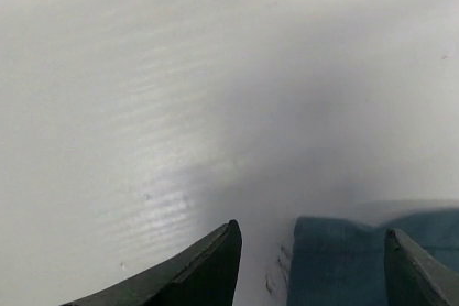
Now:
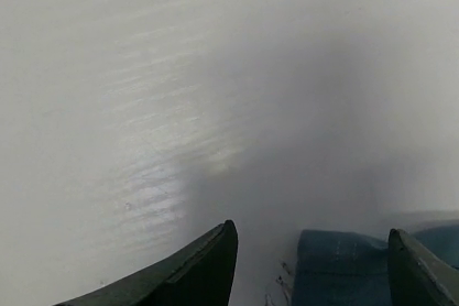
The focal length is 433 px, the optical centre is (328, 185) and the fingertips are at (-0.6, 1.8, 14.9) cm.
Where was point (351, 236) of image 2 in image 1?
[341, 221]
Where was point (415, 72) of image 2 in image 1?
[398, 82]
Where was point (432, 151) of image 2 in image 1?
[413, 150]
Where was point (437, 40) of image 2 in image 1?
[416, 54]
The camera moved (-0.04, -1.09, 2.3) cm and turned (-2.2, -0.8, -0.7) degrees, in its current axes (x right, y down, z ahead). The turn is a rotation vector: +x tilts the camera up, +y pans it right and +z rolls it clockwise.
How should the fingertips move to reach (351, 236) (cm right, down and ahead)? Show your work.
In image 1: (341, 221)
Lens distortion: small
Without the rotation = (341, 221) rotated by (2.2, 0.8, 0.7) degrees = (347, 205)
Shift in y = 205 − 236 = -31 px
Pixels from centre = 205 − 185 = 20 px
Depth = (focal length × move down − pixels from centre × move ahead) ÷ shift = (433 × (-1.09) − 20 × 2.3) ÷ (-31) = (-471.97 − 46) ÷ (-31) = -517.97 ÷ (-31) = 16.7 cm
Right of the camera = (x − centre x) × depth ÷ focal length = (351 − 328) × 16.7 ÷ 433 = 0.9 cm
Down from the camera = (y − centre y) × depth ÷ focal length = (236 − 185) × 16.7 ÷ 433 = 2.0 cm
From the fingertips = (right, down, depth) − fingertips = (0.9, 2.0, 16.7) − (-0.6, 1.8, 14.9) = (1.5, 0.2, 1.8) cm
If I closed now, would that point be between the fingertips? maybe
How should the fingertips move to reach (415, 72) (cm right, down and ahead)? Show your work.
In image 1: (398, 82)
Lens distortion: small
Without the rotation = (398, 82) rotated by (2.2, 0.8, 0.7) degrees = (406, 65)
Shift in x = 406 − 415 = -9 px, too small to triangulate
Depth by eye ≈ 16.6 cm
Right of the camera = (x − centre x) × depth ÷ focal length = (415 − 328) × 16.6 ÷ 433 = 3.3 cm
Down from the camera = (y − centre y) × depth ÷ focal length = (72 − 185) × 16.6 ÷ 433 = -4.3 cm
From the fingertips = (right, down, depth) − fingertips = (3.3, -4.3, 16.6) − (-0.6, 1.8, 14.9) = (3.9, -6.1, 1.7) cm
If I closed now, would that point be between the fingertips? no
